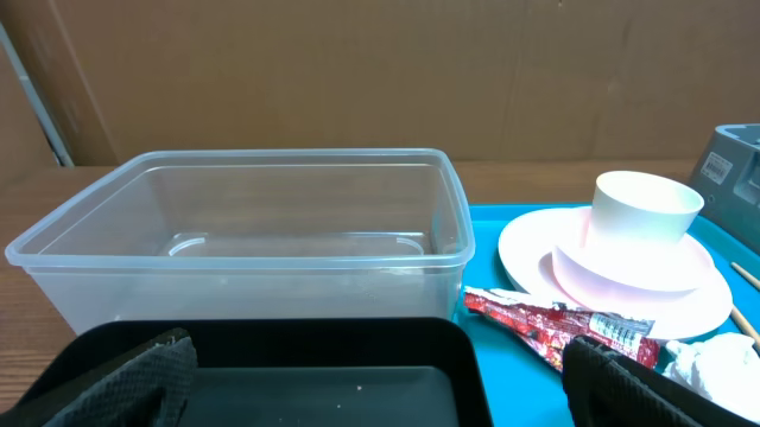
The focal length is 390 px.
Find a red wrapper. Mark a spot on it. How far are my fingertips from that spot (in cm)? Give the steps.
Where the fingertips would meet: pixel (377, 351), depth ≈ 9.5 cm
Red wrapper: pixel (544, 322), depth ≈ 28.1 cm
Forward = object depth - fingertip depth = 28.1 - 9.5 = 18.6 cm
Right of the fingertips ≈ 12.0 cm
Down from the fingertips ≈ 4.5 cm
Distance = √(forward² + right² + down²) = √(18.6² + 12.0² + 4.5²) = 22.6 cm
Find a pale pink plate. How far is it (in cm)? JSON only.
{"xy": [686, 316], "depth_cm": 28.6}
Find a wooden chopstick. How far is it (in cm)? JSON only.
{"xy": [738, 316], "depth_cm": 30.8}
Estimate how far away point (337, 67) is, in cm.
54.9
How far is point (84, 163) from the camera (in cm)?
65.7
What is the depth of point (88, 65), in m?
0.57
